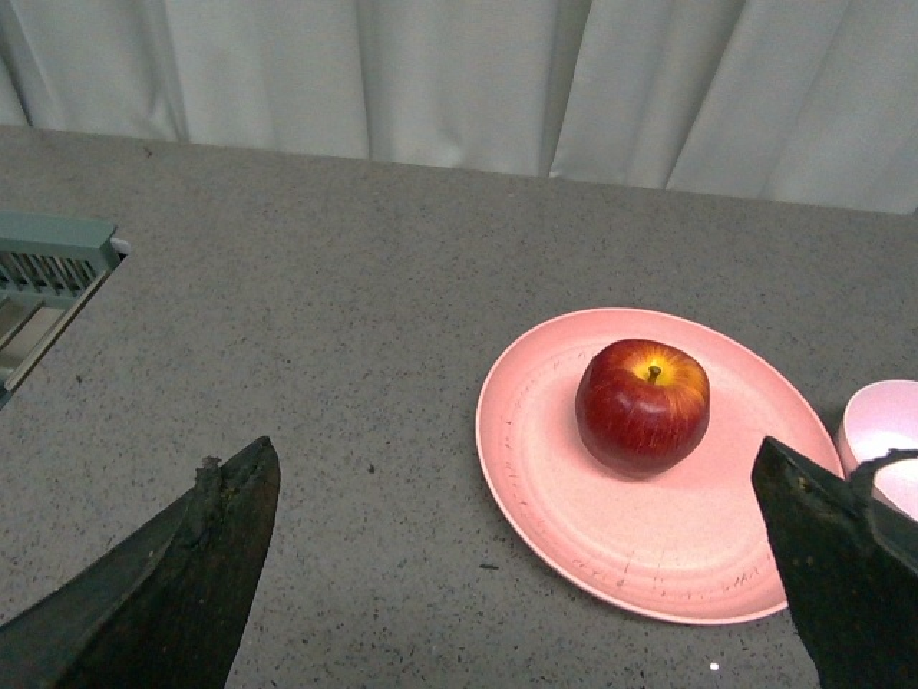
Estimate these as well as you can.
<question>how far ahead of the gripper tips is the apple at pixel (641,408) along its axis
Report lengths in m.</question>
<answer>0.179 metres</answer>
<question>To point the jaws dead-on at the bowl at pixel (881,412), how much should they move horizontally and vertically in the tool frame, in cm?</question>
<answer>right: 27.7 centimetres; down: 16.0 centimetres</answer>
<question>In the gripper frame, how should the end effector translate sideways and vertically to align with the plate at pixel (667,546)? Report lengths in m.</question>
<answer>right: 0.113 metres; down: 0.199 metres</answer>
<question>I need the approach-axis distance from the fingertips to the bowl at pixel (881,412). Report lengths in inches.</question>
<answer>9.1 inches</answer>
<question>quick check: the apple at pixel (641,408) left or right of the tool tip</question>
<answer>right</answer>
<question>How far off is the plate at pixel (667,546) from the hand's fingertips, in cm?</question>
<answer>27.6 centimetres</answer>
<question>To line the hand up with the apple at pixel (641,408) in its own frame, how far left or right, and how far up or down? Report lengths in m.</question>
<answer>right: 0.091 metres; down: 0.117 metres</answer>
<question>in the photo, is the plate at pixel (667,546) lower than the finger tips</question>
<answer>yes</answer>
